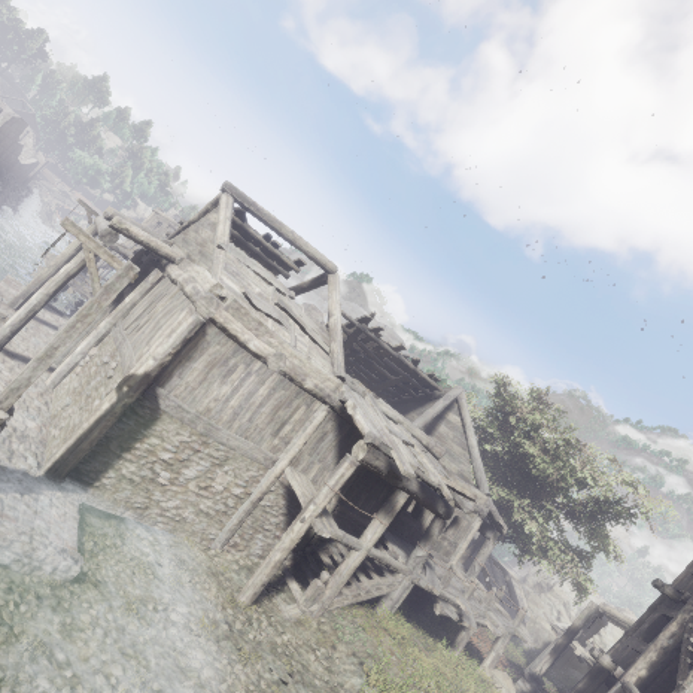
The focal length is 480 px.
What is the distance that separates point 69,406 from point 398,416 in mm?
10413

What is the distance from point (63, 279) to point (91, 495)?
659cm

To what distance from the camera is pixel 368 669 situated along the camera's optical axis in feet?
39.3

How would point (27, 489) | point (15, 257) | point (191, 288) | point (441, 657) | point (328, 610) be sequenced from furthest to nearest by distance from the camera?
point (15, 257), point (441, 657), point (328, 610), point (191, 288), point (27, 489)

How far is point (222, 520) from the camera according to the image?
13683 millimetres

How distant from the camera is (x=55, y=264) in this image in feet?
57.7

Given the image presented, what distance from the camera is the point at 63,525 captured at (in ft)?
32.3

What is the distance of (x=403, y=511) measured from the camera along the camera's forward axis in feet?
56.7

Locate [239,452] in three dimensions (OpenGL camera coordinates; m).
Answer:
(-3.03, -2.93, -13.18)

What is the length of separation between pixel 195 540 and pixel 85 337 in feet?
26.5

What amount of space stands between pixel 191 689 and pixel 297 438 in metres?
6.57

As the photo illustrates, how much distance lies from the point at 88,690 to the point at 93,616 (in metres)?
1.57

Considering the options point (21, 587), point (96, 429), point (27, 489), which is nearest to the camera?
point (21, 587)

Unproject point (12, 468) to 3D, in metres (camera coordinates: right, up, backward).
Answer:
(-7.28, -2.65, -10.02)

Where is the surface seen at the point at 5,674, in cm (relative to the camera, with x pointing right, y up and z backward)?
(-488, -467, -667)

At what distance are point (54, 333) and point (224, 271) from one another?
10863mm

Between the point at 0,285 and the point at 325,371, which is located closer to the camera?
the point at 325,371

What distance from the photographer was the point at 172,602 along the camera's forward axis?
34.7ft

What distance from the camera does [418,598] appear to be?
19.3 m

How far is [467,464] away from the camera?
20810 millimetres

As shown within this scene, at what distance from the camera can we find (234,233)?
17330 millimetres

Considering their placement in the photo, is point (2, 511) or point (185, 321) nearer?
point (2, 511)

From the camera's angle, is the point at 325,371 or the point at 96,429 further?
the point at 325,371
